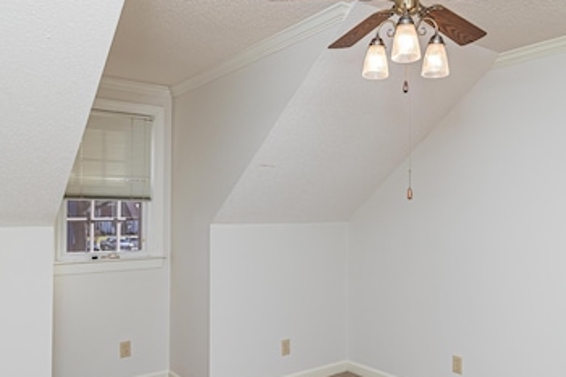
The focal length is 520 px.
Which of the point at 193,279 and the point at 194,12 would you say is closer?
the point at 194,12

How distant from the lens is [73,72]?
2.28 m

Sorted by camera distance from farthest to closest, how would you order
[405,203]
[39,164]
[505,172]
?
[405,203] → [505,172] → [39,164]

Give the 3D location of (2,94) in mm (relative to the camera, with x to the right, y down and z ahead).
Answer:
(-1117, -364, 2284)

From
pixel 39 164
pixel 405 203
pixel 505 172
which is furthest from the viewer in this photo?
pixel 405 203

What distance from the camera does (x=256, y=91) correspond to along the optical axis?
127 inches

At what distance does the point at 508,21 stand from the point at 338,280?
2.34m

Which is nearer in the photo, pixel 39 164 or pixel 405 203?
pixel 39 164

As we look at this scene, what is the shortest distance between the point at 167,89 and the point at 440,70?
2.80m

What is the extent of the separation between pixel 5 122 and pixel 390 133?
2163mm

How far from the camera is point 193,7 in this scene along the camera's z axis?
2.59 meters

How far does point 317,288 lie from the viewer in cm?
407

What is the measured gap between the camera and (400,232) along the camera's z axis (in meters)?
3.78

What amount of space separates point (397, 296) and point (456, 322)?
56cm

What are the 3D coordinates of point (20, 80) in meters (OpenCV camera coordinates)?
(-1.03, -0.42, 2.25)

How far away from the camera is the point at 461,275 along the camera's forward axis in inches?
130

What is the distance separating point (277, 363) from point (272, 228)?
100 cm

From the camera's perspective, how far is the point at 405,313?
3705mm

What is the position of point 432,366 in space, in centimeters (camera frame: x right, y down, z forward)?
(104, 124, 345)

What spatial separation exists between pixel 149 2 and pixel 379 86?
4.28ft

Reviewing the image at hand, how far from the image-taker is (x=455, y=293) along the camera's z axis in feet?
11.0

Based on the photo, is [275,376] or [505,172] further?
[275,376]

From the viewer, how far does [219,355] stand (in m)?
3.54
